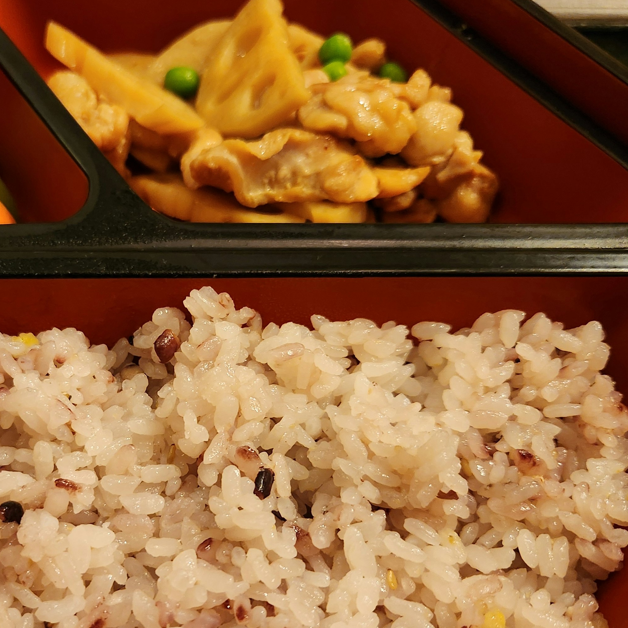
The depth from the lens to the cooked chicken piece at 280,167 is 7 in.
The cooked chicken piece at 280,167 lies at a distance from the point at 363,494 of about 3 in.
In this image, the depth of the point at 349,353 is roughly 6 in.
